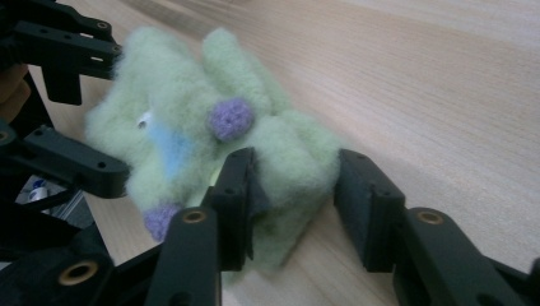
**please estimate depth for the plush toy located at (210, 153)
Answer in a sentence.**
The range from the camera to the plush toy located at (210, 153) is 4.0 inches.

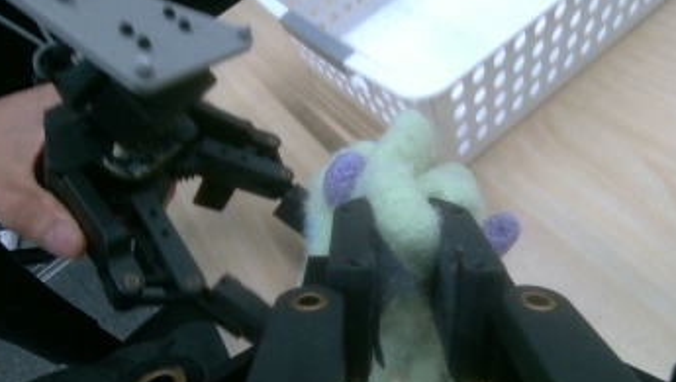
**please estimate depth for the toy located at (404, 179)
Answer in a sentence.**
The range from the camera to the toy located at (404, 179) is 3.9 inches.

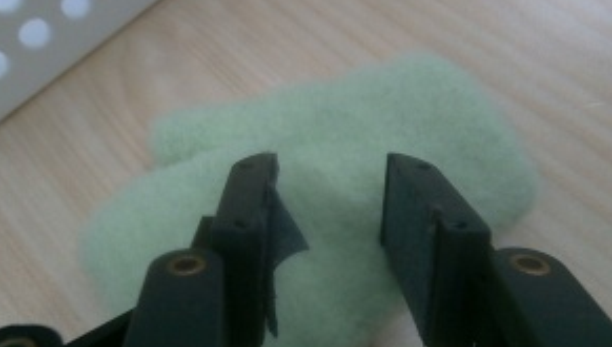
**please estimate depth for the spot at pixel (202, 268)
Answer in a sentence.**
The range from the camera to the spot at pixel (202, 268) is 2.7 inches.

